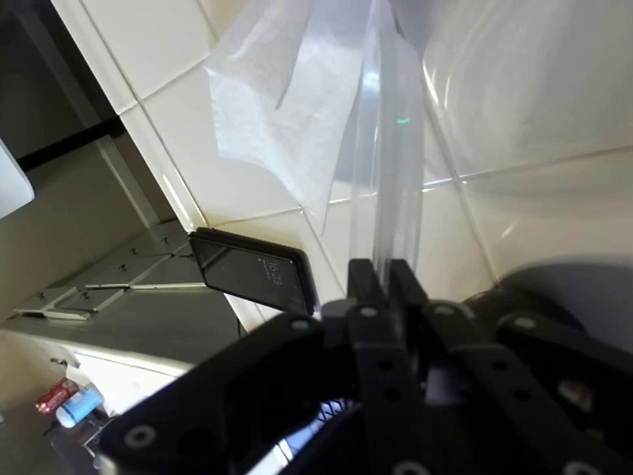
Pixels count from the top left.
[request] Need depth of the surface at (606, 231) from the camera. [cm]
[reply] around 30.0 cm
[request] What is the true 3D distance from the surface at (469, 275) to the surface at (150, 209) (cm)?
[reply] around 231.1 cm
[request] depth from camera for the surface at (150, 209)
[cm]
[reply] around 246.0 cm
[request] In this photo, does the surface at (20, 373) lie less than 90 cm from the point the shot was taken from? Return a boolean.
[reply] false
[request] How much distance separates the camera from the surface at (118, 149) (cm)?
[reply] around 236.5 cm
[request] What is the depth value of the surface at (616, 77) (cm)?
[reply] around 25.7 cm
